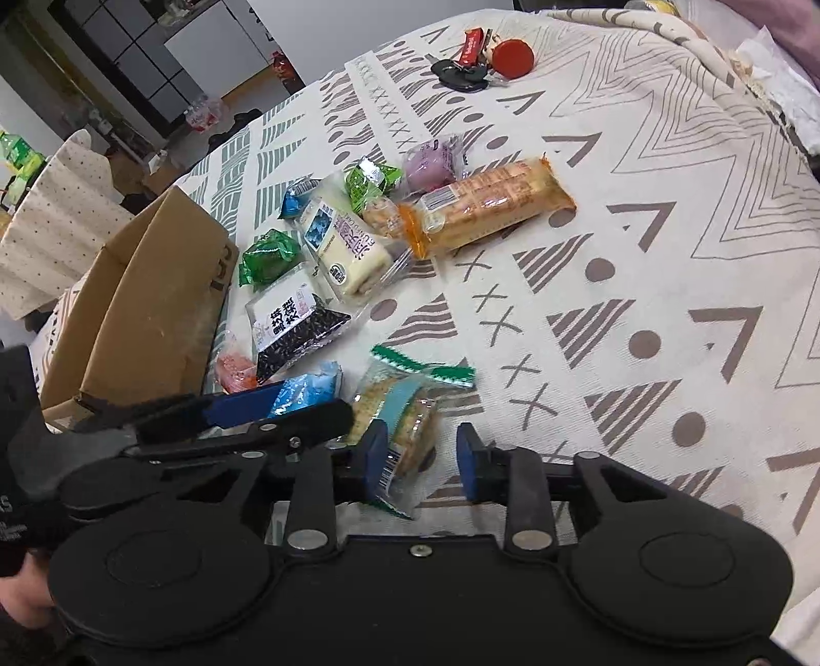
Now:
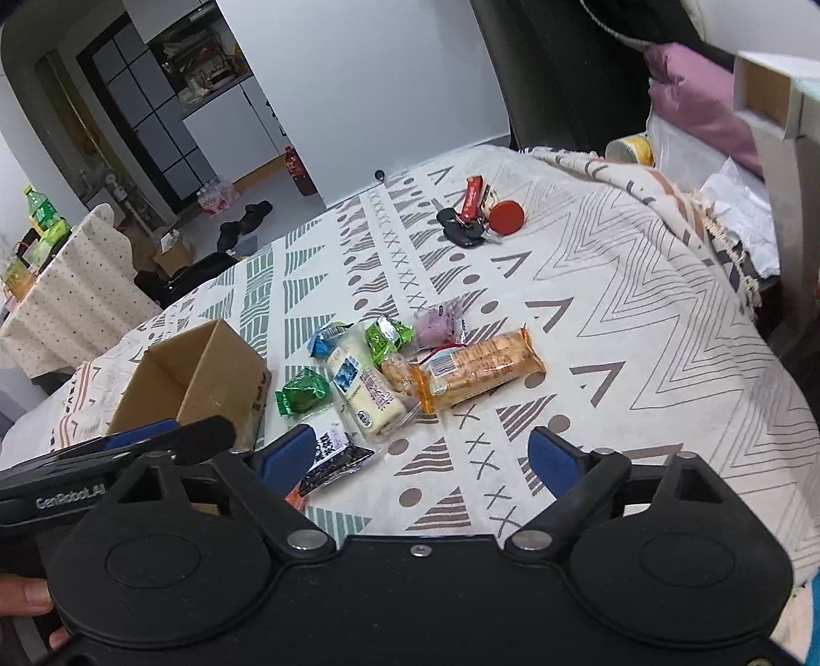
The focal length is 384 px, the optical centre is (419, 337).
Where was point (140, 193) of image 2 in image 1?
[127, 124]
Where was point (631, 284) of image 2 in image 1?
[672, 120]
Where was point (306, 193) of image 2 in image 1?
hidden
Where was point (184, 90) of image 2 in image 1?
[164, 15]
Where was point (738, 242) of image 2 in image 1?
[781, 113]
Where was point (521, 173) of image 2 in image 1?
[528, 21]
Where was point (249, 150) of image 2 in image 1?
[236, 63]
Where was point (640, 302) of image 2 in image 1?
[685, 139]
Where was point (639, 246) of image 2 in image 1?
[677, 82]
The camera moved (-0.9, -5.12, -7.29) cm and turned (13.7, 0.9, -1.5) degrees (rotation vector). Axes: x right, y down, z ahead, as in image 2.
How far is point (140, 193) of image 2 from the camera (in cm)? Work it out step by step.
Match in image 1: (127, 124)
Lens distortion: too large to triangulate
Estimated depth ~ 251.7 cm
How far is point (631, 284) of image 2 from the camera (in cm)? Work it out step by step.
Match in image 1: (672, 120)
Lens distortion: too large to triangulate
Estimated depth ~ 30.0 cm
